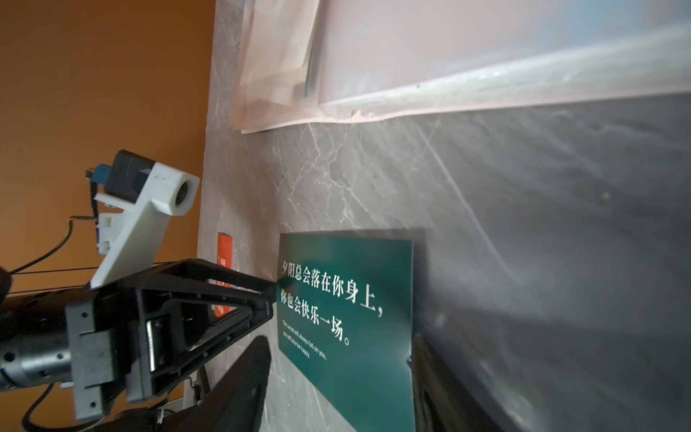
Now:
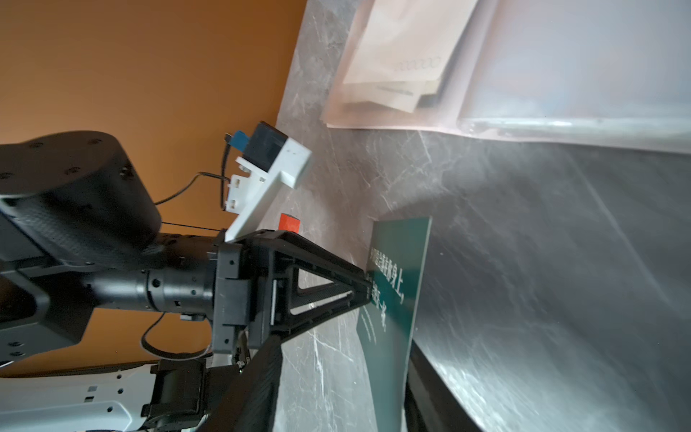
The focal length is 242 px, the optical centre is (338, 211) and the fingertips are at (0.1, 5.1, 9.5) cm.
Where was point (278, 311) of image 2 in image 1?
[161, 353]
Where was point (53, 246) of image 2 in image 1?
out of view
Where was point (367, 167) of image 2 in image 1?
[275, 170]
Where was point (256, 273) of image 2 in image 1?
[127, 318]
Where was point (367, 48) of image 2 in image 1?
[254, 43]
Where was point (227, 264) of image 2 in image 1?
[79, 317]
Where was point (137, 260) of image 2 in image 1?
out of view
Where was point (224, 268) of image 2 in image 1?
[75, 323]
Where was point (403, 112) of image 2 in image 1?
[284, 106]
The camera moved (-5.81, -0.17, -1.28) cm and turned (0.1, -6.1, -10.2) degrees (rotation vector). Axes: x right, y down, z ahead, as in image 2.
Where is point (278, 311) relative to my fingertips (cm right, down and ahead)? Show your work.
Match in image 1: (161, 353)
Lens distortion: small
Without the rotation = (161, 353) rotated by (-0.1, 6.1, 10.2) degrees = (177, 314)
Disparity in x = 177 - 278 = -101 px
Pixels from centre = 177 - 338 = -161 px
Depth = (focal length * move right - pixels from centre * move ahead) / disparity = (242 * (-5.81) - (-161) * (-1.28)) / (-101) = (-1406.02 - 206.08) / (-101) = -1612.1 / (-101) = 16.0 cm
Right of the camera: about -3.9 cm
Down from the camera: about 6.2 cm
Offset = (right, down, depth) - fingertips = (-3.9, 6.2, 16.0) - (0.1, 5.1, 9.5) = (-4.0, 1.1, 6.5) cm
Would closing now pinch that exact spot? no
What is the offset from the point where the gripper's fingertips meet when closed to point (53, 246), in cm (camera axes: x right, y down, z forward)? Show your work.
Match in image 1: out of view, so can't triangulate
Depth by eye: about 13.0 cm
Right of the camera = (x - centre x) * depth / focal length = (53 - 338) * 13.0 / 242 = -15.3 cm
Down from the camera = (y - centre y) * depth / focal length = (246 - 211) * 13.0 / 242 = 1.9 cm
Offset = (right, down, depth) - fingertips = (-15.3, 1.9, 13.0) - (0.1, 5.1, 9.5) = (-15.4, -3.2, 3.5) cm
Would closing now pinch that exact spot? no
